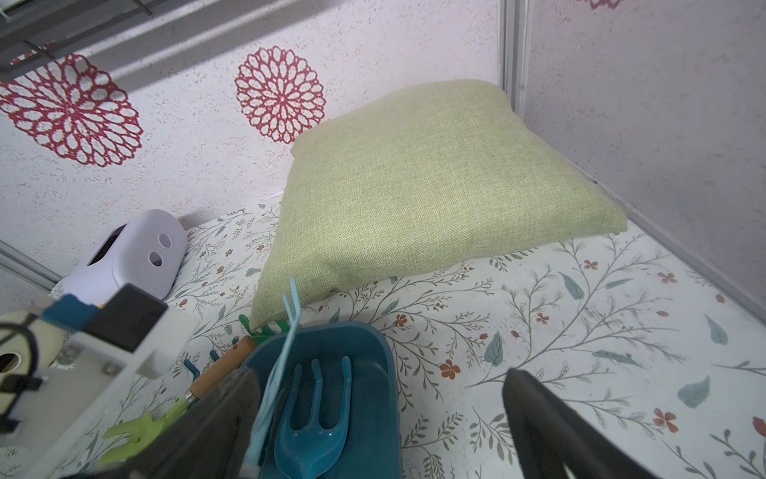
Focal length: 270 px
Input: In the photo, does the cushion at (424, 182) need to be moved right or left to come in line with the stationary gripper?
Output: Left.
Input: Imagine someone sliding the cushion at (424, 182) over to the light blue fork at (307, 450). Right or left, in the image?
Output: Left.
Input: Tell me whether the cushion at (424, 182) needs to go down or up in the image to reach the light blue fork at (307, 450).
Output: Down.
